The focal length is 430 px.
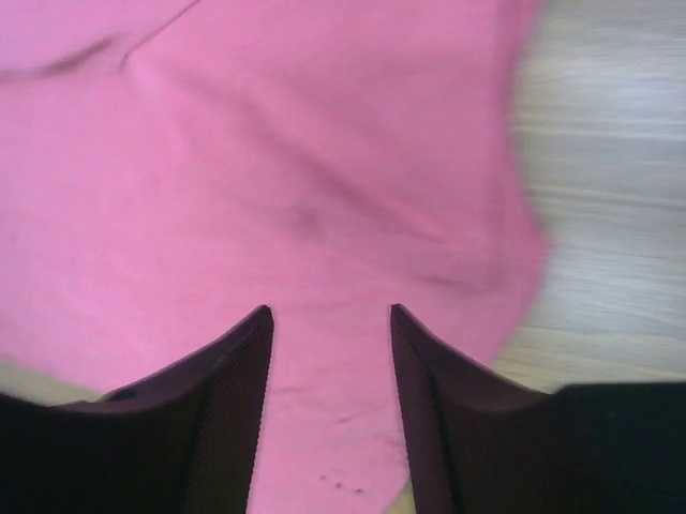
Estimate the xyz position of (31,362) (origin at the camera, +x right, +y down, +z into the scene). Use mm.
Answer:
(-284, 93, 380)

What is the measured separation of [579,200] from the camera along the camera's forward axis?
189mm

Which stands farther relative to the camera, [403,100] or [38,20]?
[38,20]

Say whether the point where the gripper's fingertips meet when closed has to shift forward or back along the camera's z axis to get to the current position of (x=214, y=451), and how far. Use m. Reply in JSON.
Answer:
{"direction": "back", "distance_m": 0.066}

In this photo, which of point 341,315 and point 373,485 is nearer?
point 341,315

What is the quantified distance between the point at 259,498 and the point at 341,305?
0.196m

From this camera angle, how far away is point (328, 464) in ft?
0.973

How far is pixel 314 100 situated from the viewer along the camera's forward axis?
21.3 centimetres

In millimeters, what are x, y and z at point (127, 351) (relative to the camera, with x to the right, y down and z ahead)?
(-172, 72, 331)

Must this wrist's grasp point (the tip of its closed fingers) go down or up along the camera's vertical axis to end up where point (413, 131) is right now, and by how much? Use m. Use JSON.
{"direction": "up", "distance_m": 0.081}

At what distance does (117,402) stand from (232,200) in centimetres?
19.5

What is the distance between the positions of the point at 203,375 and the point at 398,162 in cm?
15.4

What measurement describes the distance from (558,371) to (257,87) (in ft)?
0.706

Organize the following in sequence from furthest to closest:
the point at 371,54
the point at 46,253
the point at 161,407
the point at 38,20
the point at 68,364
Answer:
the point at 68,364 → the point at 46,253 → the point at 38,20 → the point at 371,54 → the point at 161,407

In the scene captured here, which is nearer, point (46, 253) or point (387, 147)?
point (387, 147)

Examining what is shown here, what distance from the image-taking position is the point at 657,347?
19.8cm

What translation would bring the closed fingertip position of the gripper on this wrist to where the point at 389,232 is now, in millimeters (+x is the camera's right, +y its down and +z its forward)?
(29, -34, 75)

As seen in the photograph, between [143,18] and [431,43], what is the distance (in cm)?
15.7

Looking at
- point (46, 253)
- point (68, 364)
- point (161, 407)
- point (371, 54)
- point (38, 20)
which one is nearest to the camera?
point (161, 407)

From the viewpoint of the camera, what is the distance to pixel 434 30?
184mm

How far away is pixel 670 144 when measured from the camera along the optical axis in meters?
0.171

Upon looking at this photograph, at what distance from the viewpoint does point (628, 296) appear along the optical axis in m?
0.195

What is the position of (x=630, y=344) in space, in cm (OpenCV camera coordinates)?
(13.8, 4.1, 20.2)

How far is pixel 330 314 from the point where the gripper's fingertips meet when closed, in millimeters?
106

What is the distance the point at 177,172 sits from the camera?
0.844ft

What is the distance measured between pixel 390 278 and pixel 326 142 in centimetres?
8.0

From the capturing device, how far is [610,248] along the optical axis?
0.191m
